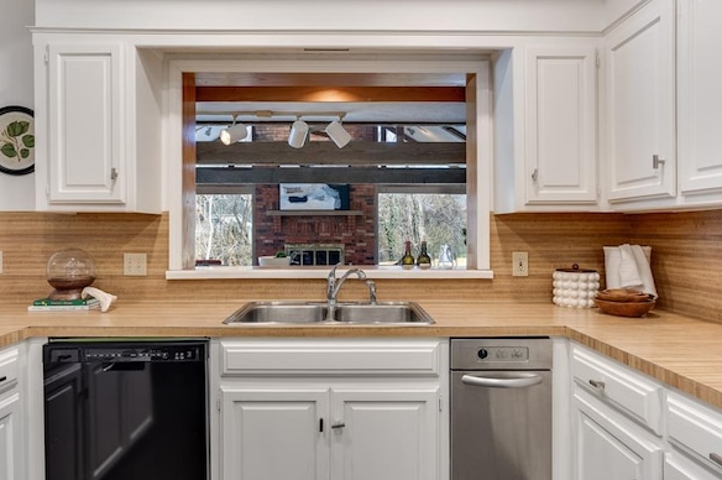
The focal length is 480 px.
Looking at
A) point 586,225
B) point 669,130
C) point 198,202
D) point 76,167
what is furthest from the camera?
point 198,202

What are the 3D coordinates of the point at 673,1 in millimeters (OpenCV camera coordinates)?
(1048, -800, 1620)

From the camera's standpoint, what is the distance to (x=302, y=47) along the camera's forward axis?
2087 mm

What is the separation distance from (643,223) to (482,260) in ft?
2.47

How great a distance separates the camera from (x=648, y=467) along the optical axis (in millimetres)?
1302

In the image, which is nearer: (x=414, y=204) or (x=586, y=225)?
(x=586, y=225)

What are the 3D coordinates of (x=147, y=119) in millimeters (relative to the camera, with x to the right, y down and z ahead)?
(-966, -546, 2149)

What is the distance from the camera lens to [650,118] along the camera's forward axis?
1.74 m

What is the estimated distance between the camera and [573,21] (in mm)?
2070

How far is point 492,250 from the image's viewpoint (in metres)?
2.37

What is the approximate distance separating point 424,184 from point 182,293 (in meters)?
6.33

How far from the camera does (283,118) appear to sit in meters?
5.96

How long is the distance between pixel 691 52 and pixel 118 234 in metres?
2.43

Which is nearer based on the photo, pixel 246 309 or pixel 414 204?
pixel 246 309

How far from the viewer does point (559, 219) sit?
2.37 m

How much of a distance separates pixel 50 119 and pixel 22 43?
0.63 meters

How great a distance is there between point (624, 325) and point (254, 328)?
1.36m

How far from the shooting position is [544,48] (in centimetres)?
205

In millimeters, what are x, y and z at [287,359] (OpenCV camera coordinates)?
(-267, 432, 1745)

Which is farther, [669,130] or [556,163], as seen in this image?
[556,163]

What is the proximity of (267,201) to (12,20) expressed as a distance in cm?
636

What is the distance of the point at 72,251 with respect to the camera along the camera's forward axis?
7.10 ft

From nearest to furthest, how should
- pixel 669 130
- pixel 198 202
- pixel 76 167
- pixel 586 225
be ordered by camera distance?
1. pixel 669 130
2. pixel 76 167
3. pixel 586 225
4. pixel 198 202
